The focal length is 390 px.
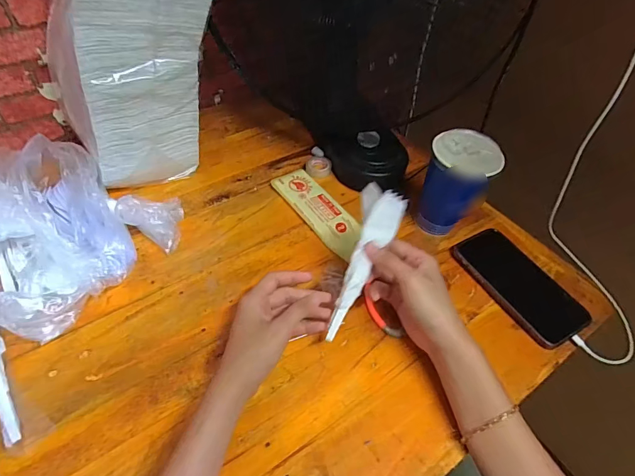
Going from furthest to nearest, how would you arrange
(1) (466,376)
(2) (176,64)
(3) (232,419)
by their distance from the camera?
1. (2) (176,64)
2. (1) (466,376)
3. (3) (232,419)

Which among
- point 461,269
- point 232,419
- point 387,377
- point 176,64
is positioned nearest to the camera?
point 232,419

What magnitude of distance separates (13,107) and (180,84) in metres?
0.23

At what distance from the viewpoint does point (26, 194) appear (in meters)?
0.39

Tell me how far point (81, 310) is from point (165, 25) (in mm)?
307

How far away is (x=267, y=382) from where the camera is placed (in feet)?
1.22

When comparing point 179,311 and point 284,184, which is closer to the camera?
point 179,311

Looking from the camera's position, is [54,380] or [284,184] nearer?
[54,380]

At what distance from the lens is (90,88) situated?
15.64 inches

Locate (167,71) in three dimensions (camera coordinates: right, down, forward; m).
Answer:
(-0.168, -0.186, 0.433)

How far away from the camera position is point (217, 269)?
45.2cm

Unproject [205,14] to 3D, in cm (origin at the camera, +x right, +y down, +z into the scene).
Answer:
(-12.0, -23.8, 41.6)

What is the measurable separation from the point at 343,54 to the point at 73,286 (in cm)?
47.3

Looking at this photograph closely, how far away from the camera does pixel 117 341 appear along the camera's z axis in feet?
1.25

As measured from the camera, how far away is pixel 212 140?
0.59m

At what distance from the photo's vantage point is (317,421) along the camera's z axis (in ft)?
1.17

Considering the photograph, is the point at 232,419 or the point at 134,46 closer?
the point at 232,419

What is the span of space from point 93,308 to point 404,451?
33.3 centimetres

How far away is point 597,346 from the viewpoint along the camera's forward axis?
440 millimetres

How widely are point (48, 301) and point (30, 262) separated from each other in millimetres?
61

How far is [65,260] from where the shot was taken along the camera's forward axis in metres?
0.40

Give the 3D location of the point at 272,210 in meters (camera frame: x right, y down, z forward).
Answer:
(-0.059, -0.037, 0.517)

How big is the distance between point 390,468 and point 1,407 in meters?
0.34
